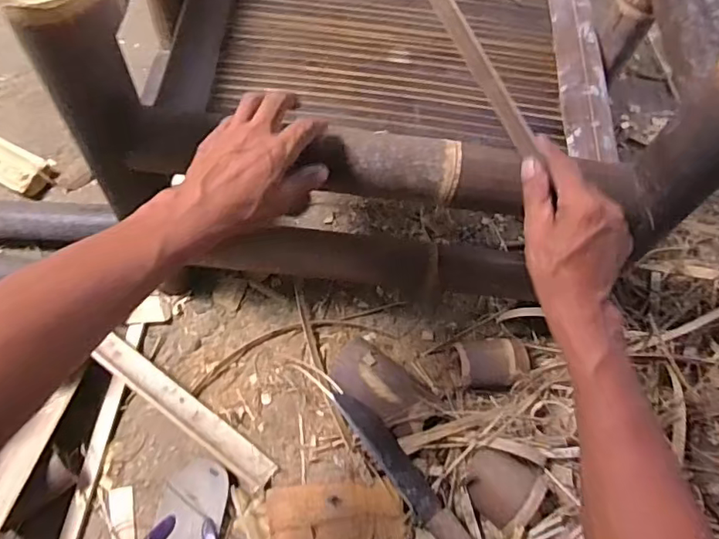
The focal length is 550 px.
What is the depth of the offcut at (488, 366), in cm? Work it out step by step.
Edges: (459, 363), (530, 363)
True size ≈ 10.2 cm
Size in pixels = 530 - 459 = 71 px
Depth = focal length · true size / size in pixels = 550 · 10.2 / 71 = 79.0 cm
